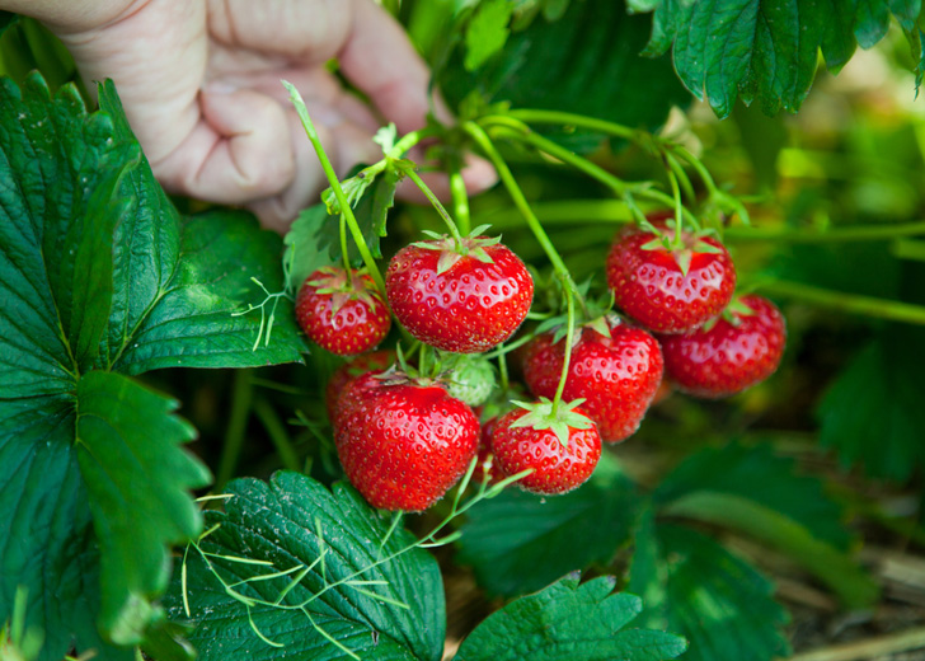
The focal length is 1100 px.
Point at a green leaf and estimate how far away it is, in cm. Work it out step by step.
Pixel: (135, 493)
Opposite edges: (127, 379), (140, 641)
Span in pixels = √((140 − 127)² + (641 − 379)²) = 262 px
True span ≈ 5.1 cm
Depth = focal length × true span ÷ span in pixels = 1100 × 5.1 ÷ 262 = 21.4 cm
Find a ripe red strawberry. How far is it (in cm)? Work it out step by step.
Pixel: (459, 293)
Opposite edges: (385, 285), (531, 300)
Span in pixels = √((531 − 385)² + (300 − 285)²) = 147 px
True span ≈ 3.1 cm
Depth = focal length × true span ÷ span in pixels = 1100 × 3.1 ÷ 147 = 23.2 cm
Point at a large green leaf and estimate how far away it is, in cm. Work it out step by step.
Pixel: (314, 581)
Opposite edges: (187, 561), (441, 599)
Span in pixels = √((441 − 187)² + (599 − 561)²) = 257 px
True span ≈ 5.9 cm
Depth = focal length × true span ÷ span in pixels = 1100 × 5.9 ÷ 257 = 25.3 cm
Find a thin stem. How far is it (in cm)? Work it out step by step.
Pixel: (336, 187)
Opposite edges: (287, 83), (384, 291)
Span in pixels = √((384 − 287)² + (291 − 83)²) = 230 px
True span ≈ 4.9 cm
Depth = focal length × true span ÷ span in pixels = 1100 × 4.9 ÷ 230 = 23.4 cm
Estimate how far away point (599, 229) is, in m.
0.379
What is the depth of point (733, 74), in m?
0.269
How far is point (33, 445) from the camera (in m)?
0.234
